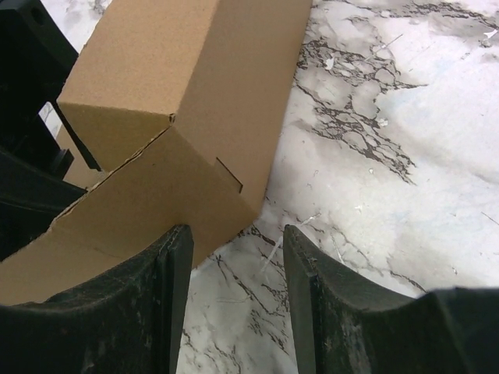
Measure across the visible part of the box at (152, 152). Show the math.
Actual size ≈ 10.1 cm
Edge pixels: (62, 109), (260, 205)
Size in pixels = sqrt((260 - 62)^2 + (205 - 109)^2) = 220 px
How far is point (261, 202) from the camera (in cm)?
18.6
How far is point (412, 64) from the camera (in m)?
0.192
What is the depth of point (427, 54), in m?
0.191
